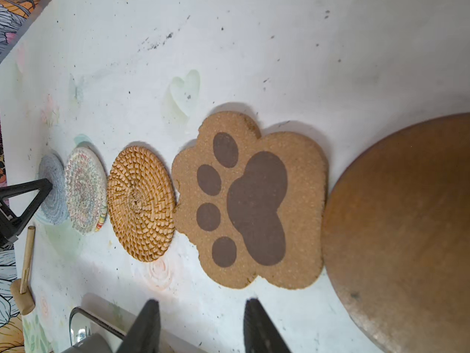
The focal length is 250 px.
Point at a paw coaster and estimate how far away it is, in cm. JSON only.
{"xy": [251, 181], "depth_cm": 16.4}
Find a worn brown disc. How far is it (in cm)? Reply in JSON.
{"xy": [445, 217], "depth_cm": 10.2}
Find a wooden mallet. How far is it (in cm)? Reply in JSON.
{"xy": [19, 286], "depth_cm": 53.0}
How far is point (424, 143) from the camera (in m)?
0.105
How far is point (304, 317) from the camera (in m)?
0.156
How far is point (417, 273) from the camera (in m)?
0.110
